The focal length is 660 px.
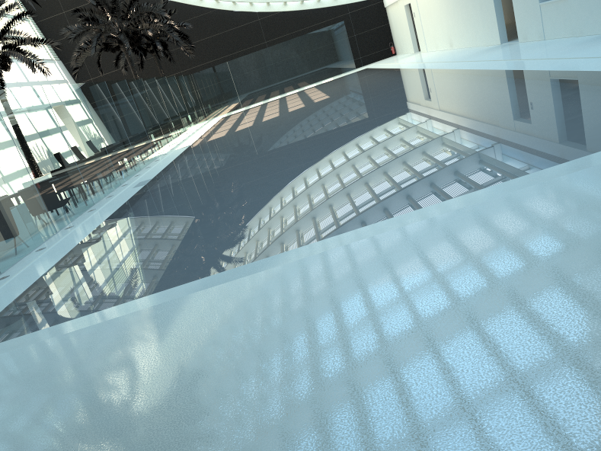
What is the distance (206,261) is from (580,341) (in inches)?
183

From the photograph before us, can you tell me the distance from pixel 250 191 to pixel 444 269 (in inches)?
255

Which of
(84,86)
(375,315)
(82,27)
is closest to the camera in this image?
(375,315)

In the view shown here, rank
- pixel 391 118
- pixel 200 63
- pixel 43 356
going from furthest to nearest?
pixel 200 63 > pixel 391 118 > pixel 43 356

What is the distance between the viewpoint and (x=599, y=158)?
19.6ft

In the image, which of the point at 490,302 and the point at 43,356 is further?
the point at 43,356

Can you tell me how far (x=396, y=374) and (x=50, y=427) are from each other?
2.17 metres

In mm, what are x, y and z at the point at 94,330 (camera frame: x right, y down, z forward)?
(-1768, 887, 5664)

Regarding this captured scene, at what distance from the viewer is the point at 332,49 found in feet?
136

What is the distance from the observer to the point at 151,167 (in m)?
21.2

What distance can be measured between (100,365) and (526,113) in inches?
273

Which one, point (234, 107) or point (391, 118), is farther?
point (234, 107)

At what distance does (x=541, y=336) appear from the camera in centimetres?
311

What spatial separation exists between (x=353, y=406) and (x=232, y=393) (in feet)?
2.74

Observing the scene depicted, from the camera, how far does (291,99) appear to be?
34210 mm

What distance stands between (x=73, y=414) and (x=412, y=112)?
35.3ft

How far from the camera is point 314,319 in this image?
427cm

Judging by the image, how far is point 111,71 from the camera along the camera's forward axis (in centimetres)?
4262

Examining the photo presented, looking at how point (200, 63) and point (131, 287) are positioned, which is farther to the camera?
point (200, 63)

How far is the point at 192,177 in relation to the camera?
15281 mm

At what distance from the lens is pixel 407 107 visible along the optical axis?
14.7 meters

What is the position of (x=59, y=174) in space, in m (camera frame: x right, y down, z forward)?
(-5.01, -1.02, 14.43)

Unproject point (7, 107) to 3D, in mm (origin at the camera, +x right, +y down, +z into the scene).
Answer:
(-5408, -2120, 13098)
